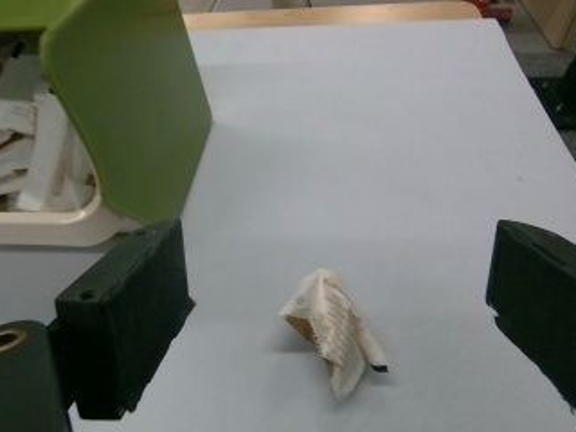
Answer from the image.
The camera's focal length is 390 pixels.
Between the crumpled packet near (333, 330) and the packets near (2, 135), the more distant from the lens is the packets.
From the viewpoint of this photo, the green box near (126, 99) is 19.1 centimetres away.
Between the surface at (544, 166) and the surface at (74, 341), the one lying at greater depth is the surface at (544, 166).
Depth comparison of the surface at (391, 384) and the surface at (265, 85): the farther is the surface at (265, 85).
Between the surface at (213, 89) and the surface at (155, 96), the one that comes first in depth is the surface at (155, 96).
Looking through the camera, the surface at (519, 400) is about 16.2 centimetres away.
Going straight from the surface at (391, 384) to the green box near (126, 99) covers 18.1 centimetres.
